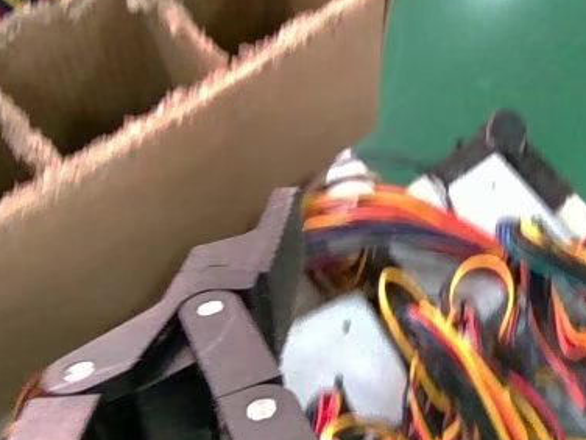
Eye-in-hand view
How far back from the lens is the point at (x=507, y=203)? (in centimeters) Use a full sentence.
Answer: The point at (x=507, y=203) lies at roughly 33.6 centimetres from the camera.
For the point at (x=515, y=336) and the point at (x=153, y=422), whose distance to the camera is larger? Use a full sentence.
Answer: Of the pair the point at (x=515, y=336) and the point at (x=153, y=422), the one farther out is the point at (x=515, y=336).
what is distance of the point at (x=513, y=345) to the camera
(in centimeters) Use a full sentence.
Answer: In camera coordinates, the point at (x=513, y=345) has a depth of 31.1 centimetres.
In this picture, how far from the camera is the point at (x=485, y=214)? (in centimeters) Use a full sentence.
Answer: Relative to the camera, the point at (x=485, y=214) sits at a depth of 33.1 centimetres.
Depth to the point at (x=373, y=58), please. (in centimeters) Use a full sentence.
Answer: Seen from the camera, the point at (x=373, y=58) lies at a depth of 37.2 centimetres.
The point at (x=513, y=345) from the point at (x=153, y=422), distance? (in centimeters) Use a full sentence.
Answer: The point at (x=153, y=422) lies at a distance from the point at (x=513, y=345) of about 24.0 centimetres.
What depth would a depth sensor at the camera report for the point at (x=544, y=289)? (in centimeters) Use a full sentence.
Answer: By my estimate, the point at (x=544, y=289) is 31.6 centimetres from the camera.
